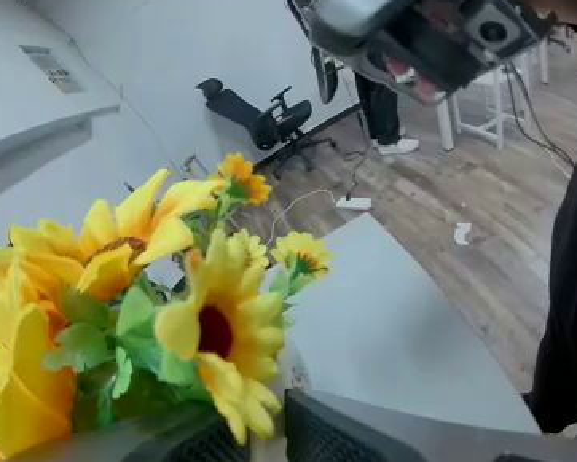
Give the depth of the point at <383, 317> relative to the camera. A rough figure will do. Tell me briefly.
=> Roughly 20 centimeters.
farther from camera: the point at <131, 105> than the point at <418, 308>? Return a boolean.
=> True
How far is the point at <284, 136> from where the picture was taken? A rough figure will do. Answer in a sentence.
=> The point at <284, 136> sits about 206 centimeters away.
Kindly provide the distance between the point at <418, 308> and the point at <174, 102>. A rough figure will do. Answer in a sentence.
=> It comes to 254 centimeters.
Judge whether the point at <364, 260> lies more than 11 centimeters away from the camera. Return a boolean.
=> True
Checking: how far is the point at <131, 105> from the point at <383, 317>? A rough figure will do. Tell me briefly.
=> 265 centimeters or so.
